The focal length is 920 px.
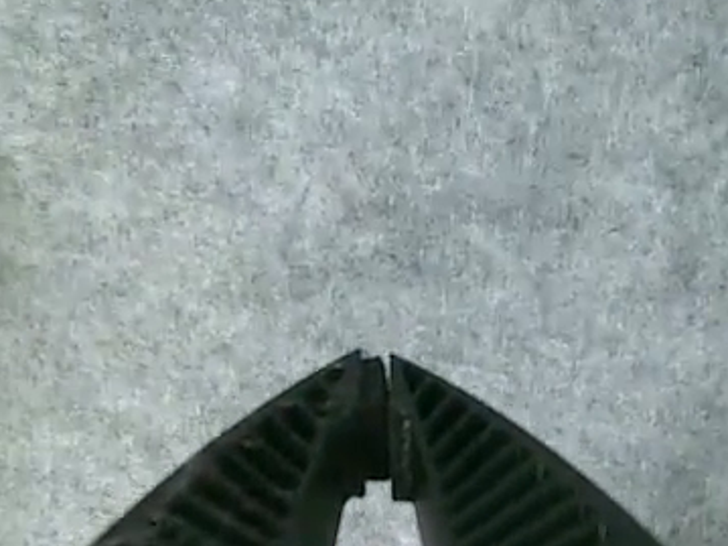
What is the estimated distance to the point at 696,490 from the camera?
24.2cm

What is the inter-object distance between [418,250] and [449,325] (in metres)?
0.02

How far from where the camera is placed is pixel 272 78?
9.19 inches

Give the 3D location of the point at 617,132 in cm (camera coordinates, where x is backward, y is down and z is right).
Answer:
(-22.0, -3.4, 6.2)

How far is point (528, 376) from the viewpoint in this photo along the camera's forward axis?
9.53 inches

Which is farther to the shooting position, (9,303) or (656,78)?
(9,303)

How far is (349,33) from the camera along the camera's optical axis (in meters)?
0.23

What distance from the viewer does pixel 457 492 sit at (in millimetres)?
106

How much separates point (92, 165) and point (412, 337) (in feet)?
0.32

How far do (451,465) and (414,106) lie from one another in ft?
0.44

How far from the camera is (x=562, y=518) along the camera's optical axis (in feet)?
0.33

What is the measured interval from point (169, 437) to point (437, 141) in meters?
0.11

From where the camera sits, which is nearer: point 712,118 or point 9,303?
point 712,118

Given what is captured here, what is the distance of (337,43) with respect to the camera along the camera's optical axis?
0.23 meters

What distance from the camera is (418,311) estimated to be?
24.3 cm

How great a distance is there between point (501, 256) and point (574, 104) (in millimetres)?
43

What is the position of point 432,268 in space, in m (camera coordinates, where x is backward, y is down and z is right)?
(-0.239, -0.001, 0.018)

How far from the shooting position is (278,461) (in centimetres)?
10.8

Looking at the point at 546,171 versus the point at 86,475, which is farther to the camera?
the point at 86,475

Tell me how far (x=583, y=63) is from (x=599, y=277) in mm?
54

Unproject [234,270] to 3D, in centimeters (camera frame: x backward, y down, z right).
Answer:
(-24.9, -0.1, -3.5)
